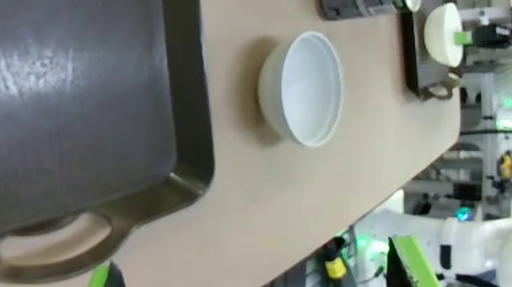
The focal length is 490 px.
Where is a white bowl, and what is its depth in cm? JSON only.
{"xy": [301, 74], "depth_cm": 49.8}
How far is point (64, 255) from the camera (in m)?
0.323
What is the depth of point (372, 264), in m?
0.955
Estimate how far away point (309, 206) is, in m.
0.541
